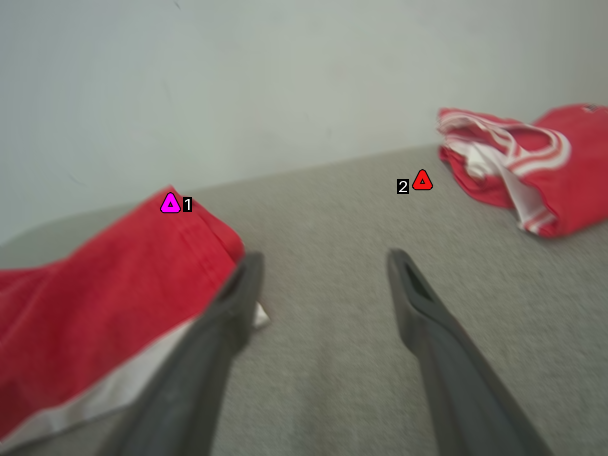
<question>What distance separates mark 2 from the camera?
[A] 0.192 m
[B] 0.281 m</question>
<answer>B</answer>
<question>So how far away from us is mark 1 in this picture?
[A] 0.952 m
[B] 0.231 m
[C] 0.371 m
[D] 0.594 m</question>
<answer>B</answer>
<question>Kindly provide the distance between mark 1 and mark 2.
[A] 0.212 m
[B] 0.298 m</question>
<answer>A</answer>
